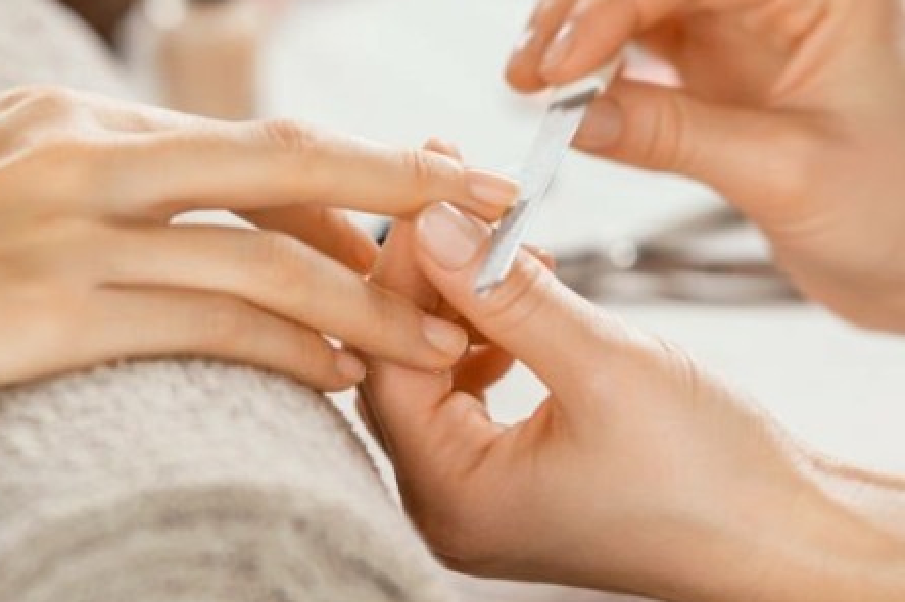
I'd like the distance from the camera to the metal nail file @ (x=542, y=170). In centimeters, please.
92.8 cm, roughly.
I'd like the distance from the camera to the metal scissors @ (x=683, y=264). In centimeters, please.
110.0 cm, roughly.
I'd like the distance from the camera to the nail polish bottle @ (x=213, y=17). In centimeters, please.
122.7 cm, roughly.
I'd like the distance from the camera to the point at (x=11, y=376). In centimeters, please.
85.2 cm, roughly.
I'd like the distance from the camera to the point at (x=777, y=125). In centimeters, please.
104.7 cm, roughly.
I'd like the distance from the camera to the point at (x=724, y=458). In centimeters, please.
88.3 cm, roughly.
